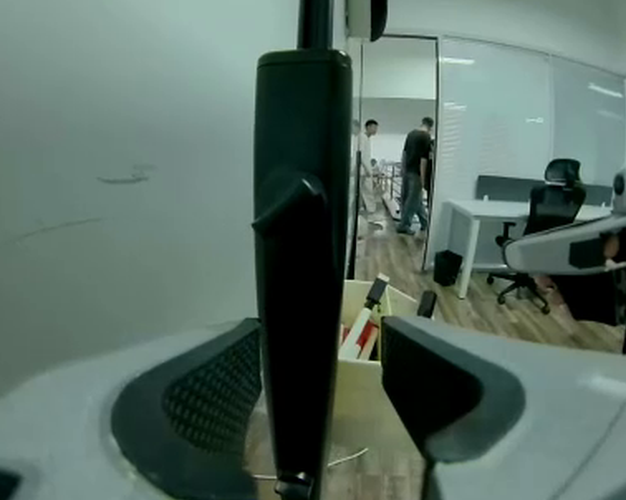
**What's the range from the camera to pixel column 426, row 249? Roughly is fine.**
about 2.5 m

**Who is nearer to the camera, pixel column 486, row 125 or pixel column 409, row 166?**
pixel column 486, row 125

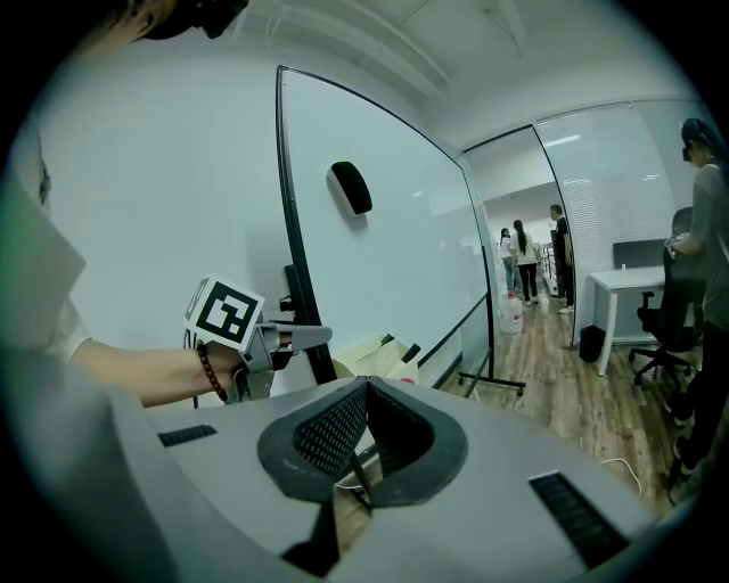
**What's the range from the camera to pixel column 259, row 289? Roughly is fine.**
about 0.2 m

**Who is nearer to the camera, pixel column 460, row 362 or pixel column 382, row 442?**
pixel column 382, row 442

